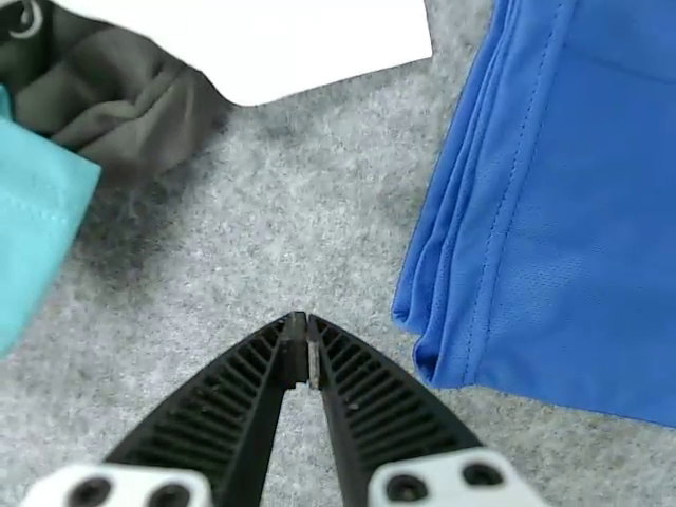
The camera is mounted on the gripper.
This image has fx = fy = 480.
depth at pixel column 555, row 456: 20.5 cm
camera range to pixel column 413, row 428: 8.7 cm
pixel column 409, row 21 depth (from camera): 15.2 cm
